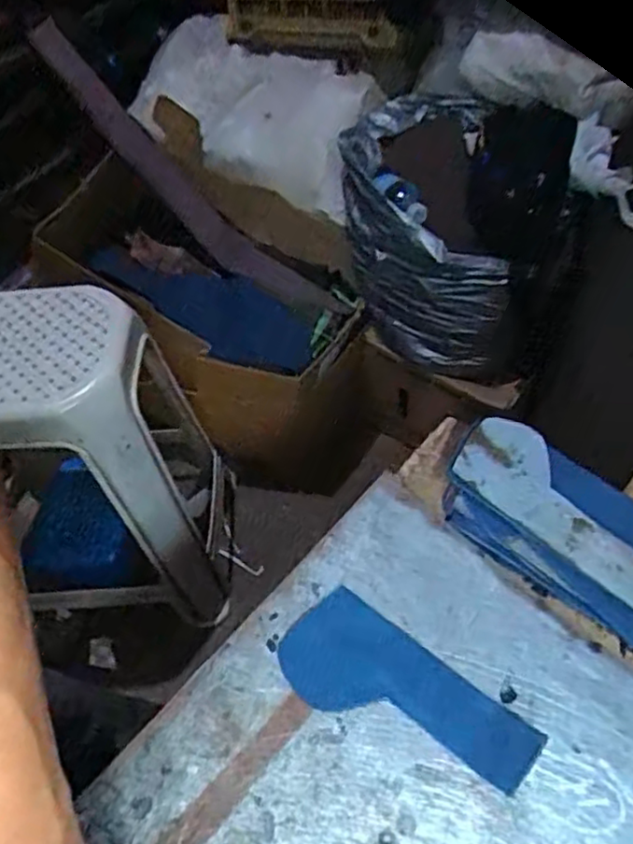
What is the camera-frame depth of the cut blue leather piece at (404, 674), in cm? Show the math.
Edges: (295, 623), (518, 788)
Actual size across the line of sight: about 14.9 cm
Apparent size = sqrt((518 - 295)^2 + (788 - 623)^2) = 277 px
Focal length: about 660 px
Depth = focal length * actual size / apparent size = 660 * 14.9 / 277 = 35.5 cm
